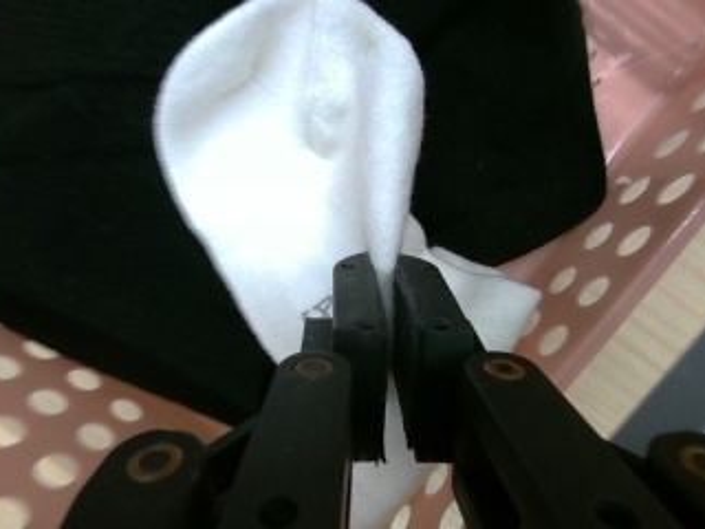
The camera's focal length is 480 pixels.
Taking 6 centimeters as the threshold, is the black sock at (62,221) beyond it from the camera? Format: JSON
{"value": true}
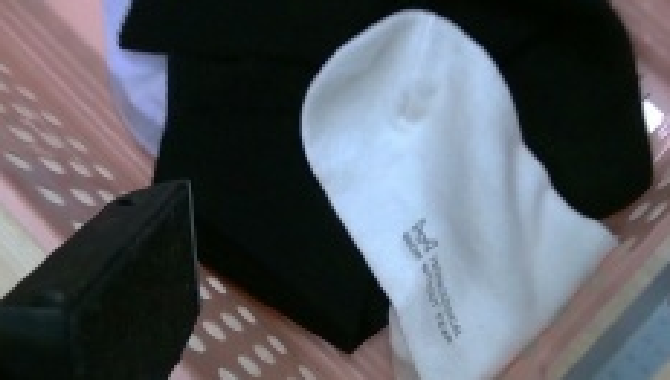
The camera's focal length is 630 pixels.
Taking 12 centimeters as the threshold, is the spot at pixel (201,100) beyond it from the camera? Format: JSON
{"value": true}
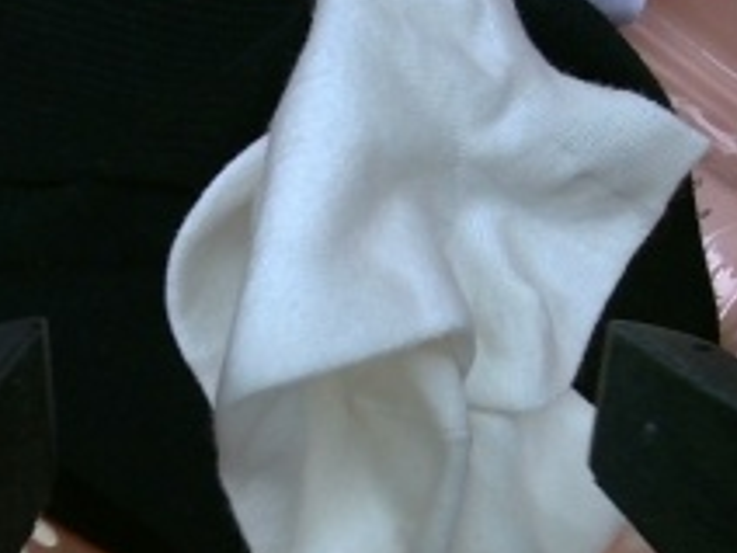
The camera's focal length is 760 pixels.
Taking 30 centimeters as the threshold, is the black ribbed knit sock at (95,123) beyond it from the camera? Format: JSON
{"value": false}
